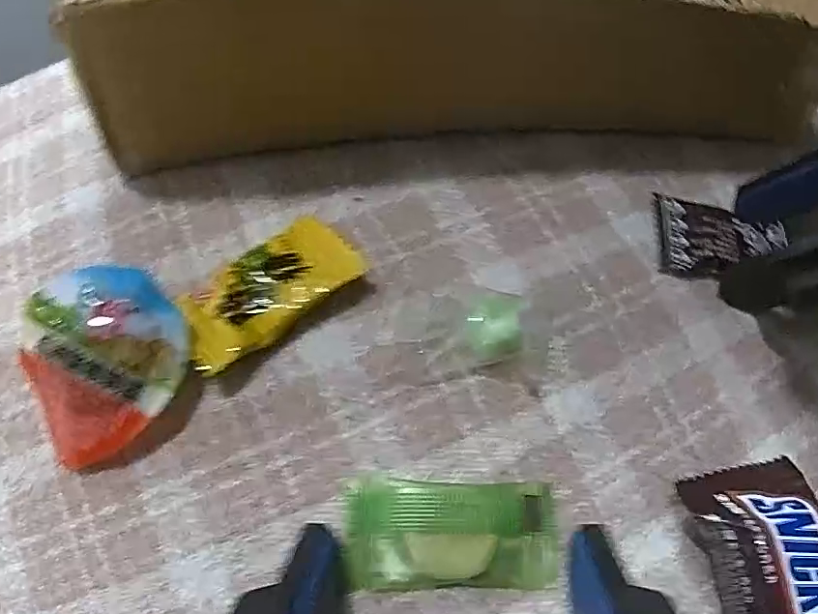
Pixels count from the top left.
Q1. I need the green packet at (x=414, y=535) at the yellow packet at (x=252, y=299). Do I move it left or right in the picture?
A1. Left.

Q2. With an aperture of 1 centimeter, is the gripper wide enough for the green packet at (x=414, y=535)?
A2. No.

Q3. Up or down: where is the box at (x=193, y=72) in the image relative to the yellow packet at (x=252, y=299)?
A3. Up.

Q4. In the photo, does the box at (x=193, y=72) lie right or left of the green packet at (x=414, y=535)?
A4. Left.

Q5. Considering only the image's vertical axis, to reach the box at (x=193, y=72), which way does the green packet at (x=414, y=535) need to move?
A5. Up.

